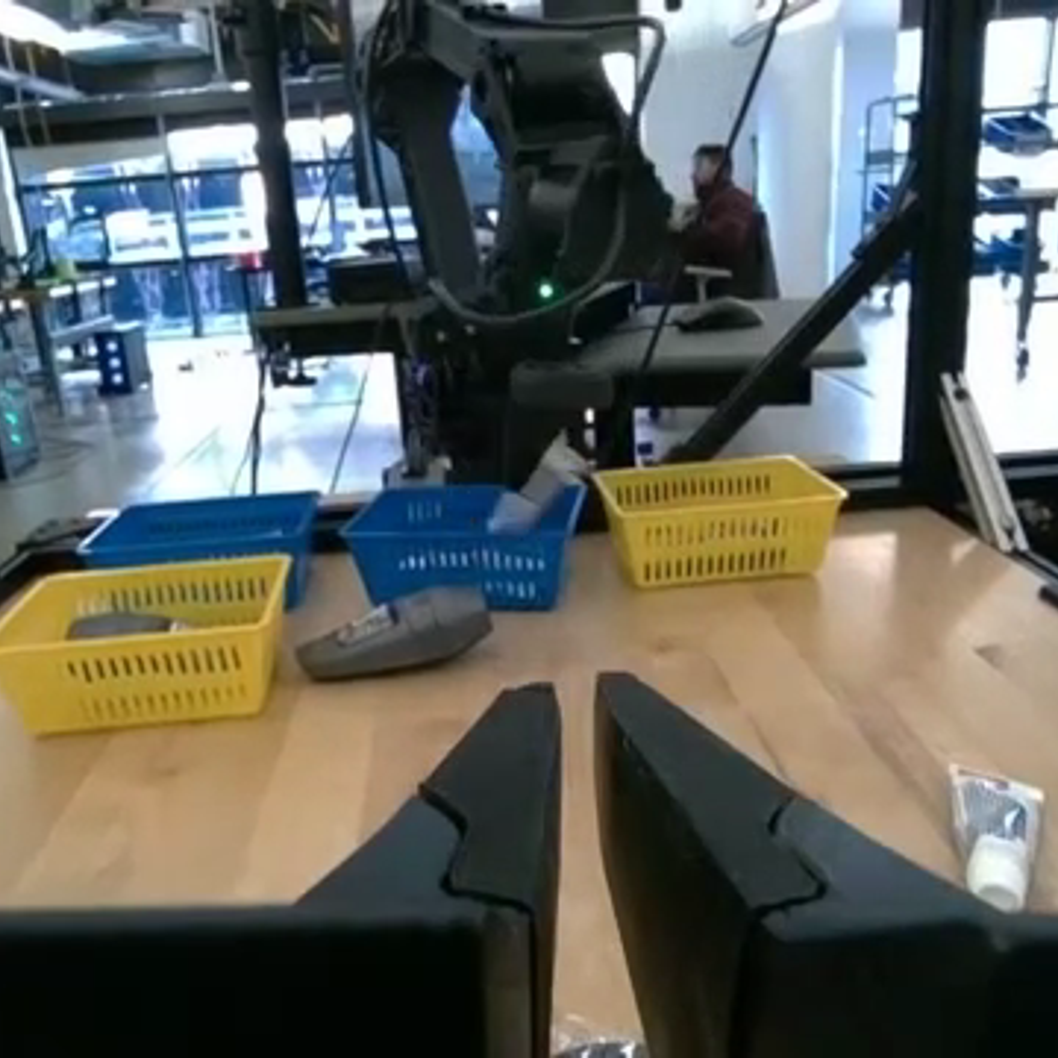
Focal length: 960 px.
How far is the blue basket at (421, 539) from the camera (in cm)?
62.8
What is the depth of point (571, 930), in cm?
34.4
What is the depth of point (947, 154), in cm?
67.6
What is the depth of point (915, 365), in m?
0.730
